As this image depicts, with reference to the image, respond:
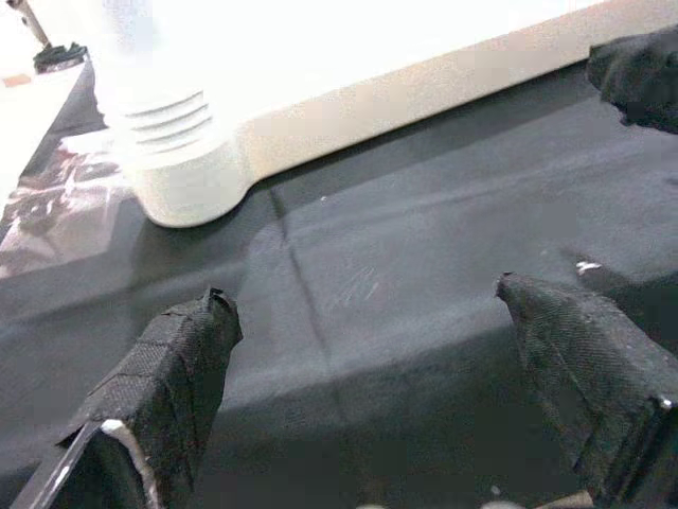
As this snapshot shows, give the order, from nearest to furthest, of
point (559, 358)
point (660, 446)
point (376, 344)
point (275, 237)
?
point (660, 446)
point (559, 358)
point (376, 344)
point (275, 237)

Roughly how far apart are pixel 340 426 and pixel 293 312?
0.057 metres

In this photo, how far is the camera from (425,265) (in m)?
0.208

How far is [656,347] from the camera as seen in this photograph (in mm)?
70

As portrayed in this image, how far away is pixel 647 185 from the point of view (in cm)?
21.9

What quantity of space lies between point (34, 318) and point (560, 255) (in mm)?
257

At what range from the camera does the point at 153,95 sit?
212mm

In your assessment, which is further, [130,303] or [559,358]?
[130,303]

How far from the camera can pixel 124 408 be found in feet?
0.202

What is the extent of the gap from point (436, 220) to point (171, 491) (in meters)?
0.186

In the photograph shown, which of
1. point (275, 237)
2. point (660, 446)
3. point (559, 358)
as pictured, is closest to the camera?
point (660, 446)

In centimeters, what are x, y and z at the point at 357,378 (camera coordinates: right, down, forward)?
(0.6, 5.1, 17.5)

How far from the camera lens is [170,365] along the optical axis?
7.1cm

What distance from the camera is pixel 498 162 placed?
25.7 cm

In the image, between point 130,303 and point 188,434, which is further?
point 130,303

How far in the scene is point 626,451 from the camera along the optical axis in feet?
0.216

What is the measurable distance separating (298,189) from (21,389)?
0.171m

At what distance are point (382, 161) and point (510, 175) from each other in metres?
0.078

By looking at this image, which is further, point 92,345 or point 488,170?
point 488,170

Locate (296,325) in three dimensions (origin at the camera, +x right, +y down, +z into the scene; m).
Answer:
(-0.021, 0.033, 0.196)

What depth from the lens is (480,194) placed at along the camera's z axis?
0.239 metres

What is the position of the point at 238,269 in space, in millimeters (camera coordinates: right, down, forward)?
(-54, 9, 225)
